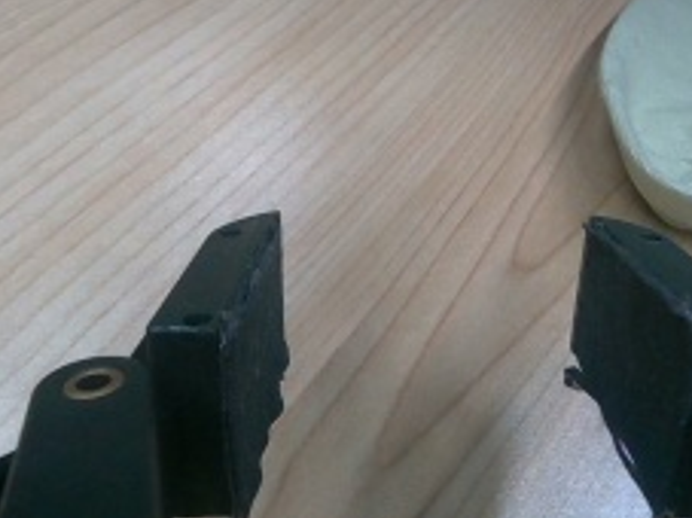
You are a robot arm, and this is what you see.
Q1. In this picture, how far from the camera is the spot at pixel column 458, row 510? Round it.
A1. Around 11 cm.

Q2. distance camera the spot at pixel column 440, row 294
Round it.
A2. Around 13 cm.

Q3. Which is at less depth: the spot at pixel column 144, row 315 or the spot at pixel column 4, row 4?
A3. The spot at pixel column 144, row 315.

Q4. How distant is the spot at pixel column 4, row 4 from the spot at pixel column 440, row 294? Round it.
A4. Around 13 cm.

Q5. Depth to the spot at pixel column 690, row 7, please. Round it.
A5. Around 18 cm.

